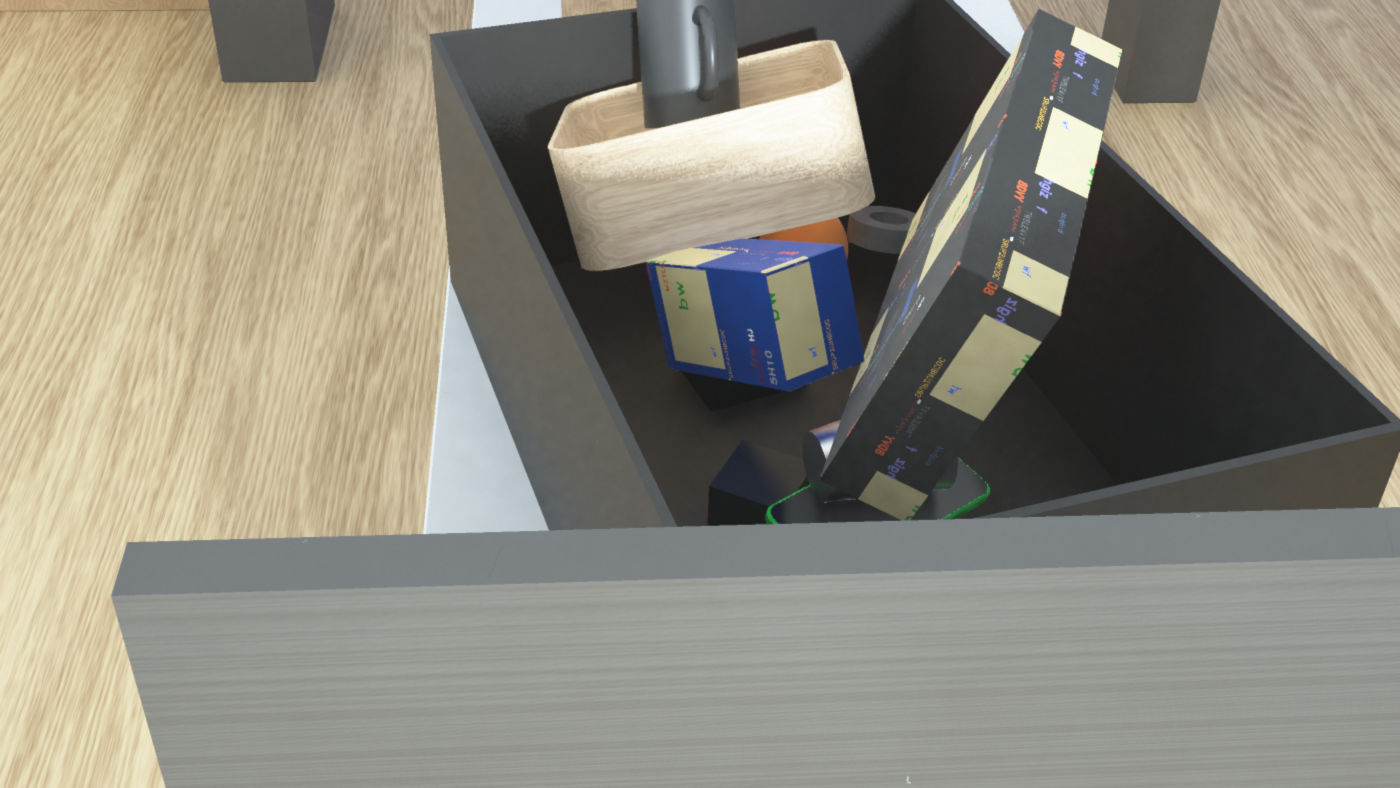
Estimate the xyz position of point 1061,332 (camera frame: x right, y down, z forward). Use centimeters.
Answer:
(26.4, -4.5, 118.0)

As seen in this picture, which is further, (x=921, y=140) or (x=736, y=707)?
(x=921, y=140)

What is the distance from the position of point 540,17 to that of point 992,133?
35.18 inches

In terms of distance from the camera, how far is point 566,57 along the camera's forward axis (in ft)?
4.04

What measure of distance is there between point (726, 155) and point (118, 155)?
2.04m

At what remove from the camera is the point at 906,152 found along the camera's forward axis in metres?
1.38

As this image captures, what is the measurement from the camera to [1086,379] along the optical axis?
3.801ft

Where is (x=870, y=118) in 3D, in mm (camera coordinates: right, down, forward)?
(143, -231, 1360)

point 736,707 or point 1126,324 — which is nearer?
point 736,707

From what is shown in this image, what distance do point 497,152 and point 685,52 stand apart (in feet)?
0.61

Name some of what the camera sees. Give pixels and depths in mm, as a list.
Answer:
- mug (687, 60): 1163 mm

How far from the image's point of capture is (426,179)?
276.4cm

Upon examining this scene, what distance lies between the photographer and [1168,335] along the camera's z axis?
1.05 meters

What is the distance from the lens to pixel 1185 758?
0.49 m

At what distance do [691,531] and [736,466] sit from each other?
2.063 ft

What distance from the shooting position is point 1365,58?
3.22 meters

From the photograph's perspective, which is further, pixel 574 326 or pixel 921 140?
pixel 921 140

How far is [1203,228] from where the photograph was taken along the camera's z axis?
8.874 ft
